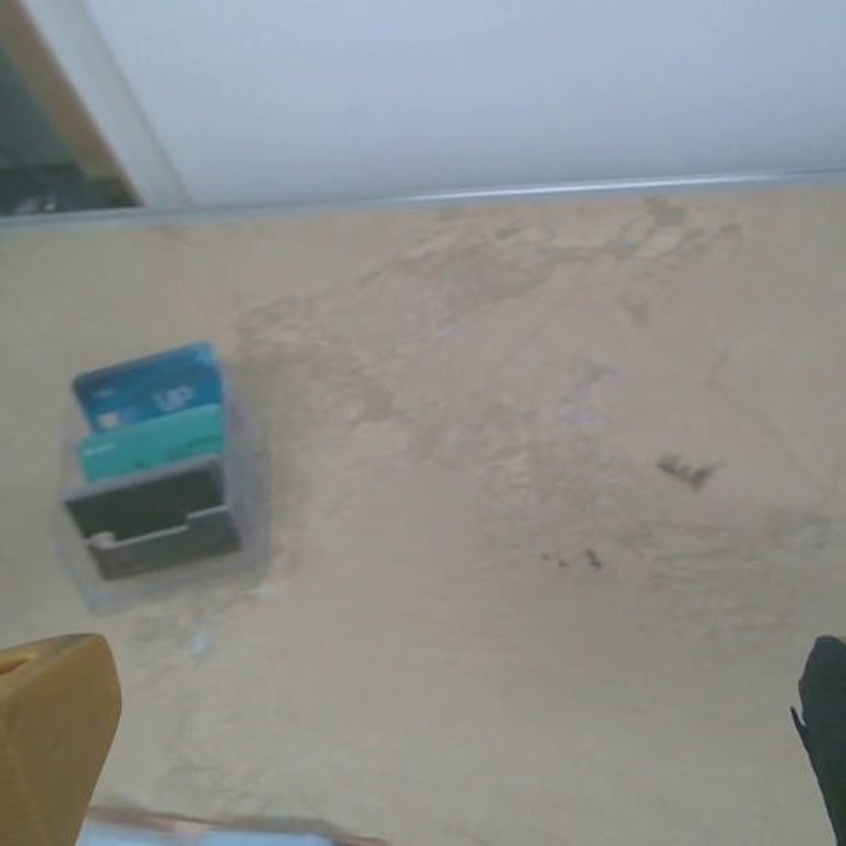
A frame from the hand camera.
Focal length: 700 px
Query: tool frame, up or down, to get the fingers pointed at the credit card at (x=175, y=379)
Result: Down
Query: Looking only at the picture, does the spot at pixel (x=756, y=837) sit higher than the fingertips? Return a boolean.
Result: False
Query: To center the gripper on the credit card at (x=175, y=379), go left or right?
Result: Left
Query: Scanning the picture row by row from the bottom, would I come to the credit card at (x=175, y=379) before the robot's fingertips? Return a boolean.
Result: False
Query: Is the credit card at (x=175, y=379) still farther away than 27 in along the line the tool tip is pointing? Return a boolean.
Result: False
